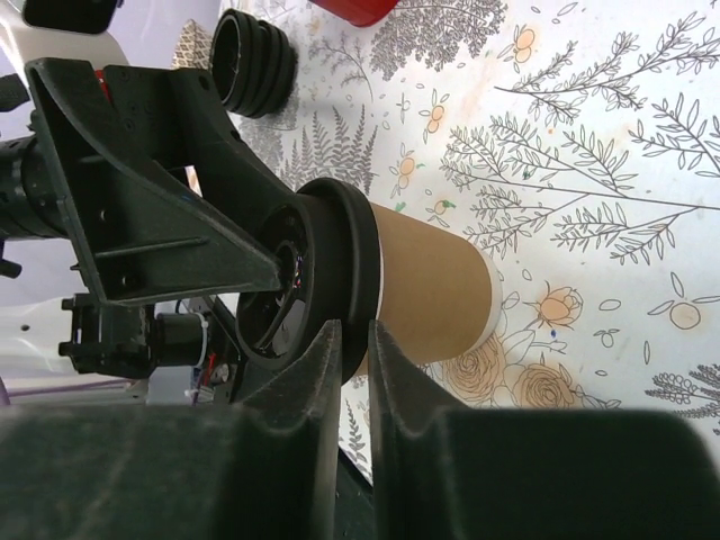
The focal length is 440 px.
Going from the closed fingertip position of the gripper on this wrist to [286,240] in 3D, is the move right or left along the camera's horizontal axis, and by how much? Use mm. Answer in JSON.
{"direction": "left", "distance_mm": 28}

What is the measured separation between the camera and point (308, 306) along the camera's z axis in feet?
0.486

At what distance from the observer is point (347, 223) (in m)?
0.158

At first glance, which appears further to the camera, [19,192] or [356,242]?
[19,192]

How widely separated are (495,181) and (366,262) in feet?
0.360

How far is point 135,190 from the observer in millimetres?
185

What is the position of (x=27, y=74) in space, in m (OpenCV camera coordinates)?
(-0.125, -0.075, 0.165)

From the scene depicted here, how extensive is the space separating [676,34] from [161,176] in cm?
20.8

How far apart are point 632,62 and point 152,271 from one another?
0.728 feet

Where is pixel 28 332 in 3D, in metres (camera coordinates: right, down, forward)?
(-0.310, 0.054, 0.409)

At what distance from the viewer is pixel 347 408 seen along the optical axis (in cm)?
30.8

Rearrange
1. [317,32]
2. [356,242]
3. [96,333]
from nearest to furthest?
[356,242] → [317,32] → [96,333]

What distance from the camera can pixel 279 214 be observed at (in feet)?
0.599

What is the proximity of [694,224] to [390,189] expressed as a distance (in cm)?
17.3

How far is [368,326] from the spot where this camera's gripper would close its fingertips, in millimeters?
5

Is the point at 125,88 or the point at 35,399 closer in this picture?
the point at 125,88

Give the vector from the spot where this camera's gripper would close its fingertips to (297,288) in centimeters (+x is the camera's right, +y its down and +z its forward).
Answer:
(-2.2, -1.4, 1.6)

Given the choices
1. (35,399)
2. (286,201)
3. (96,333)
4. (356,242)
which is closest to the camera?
(356,242)

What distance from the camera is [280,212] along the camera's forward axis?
0.595ft

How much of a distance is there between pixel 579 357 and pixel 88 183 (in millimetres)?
216

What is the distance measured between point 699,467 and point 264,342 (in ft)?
0.522

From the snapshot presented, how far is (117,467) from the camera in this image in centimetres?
3.1

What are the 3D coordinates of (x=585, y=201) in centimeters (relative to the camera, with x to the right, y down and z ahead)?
(9.6, -3.1, 18.7)

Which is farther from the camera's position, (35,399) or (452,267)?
(35,399)

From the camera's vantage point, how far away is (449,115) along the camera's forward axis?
256mm

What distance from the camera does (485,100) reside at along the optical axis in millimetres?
236

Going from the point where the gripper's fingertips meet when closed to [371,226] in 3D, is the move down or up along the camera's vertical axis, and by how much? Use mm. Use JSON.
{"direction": "up", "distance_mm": 36}
